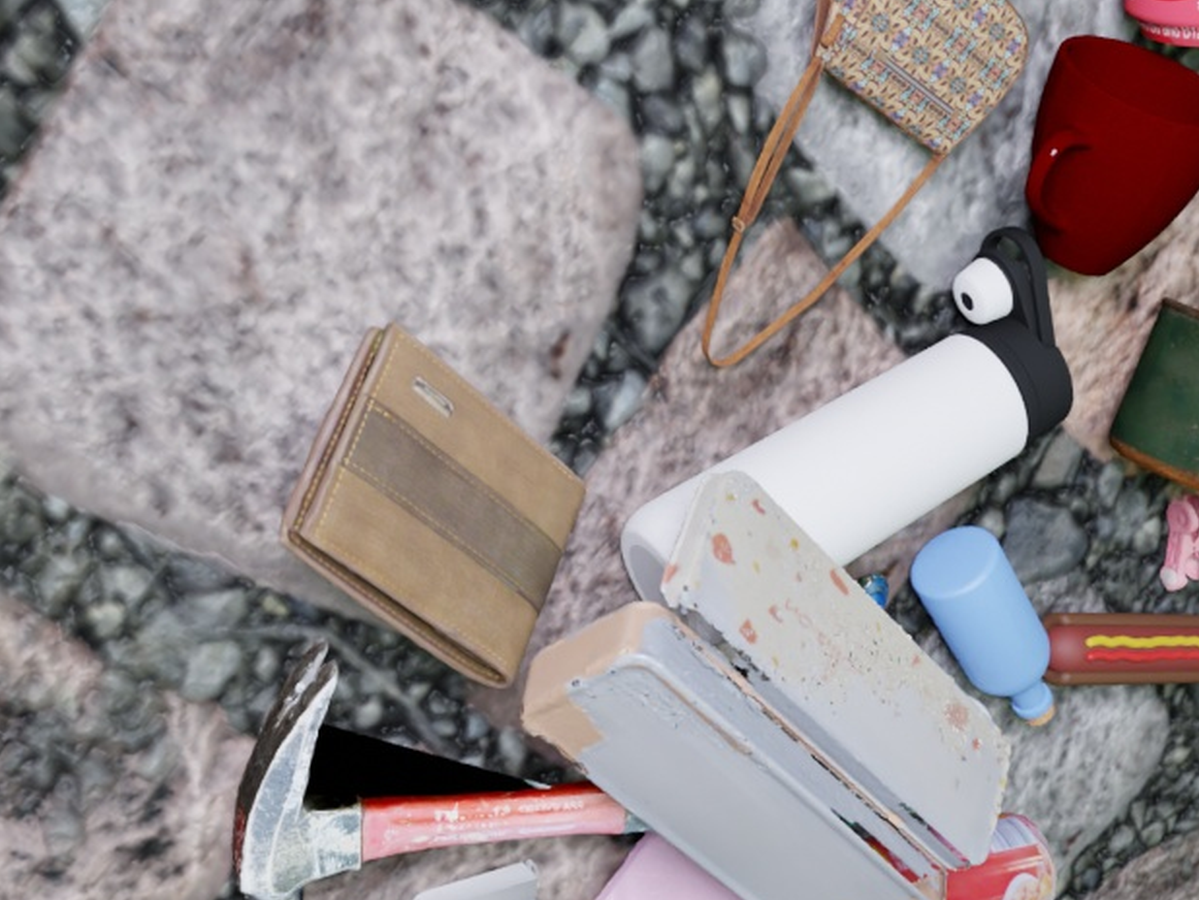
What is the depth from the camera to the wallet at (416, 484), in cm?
69.6
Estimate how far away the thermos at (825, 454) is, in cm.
80.3
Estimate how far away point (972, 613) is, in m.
0.905
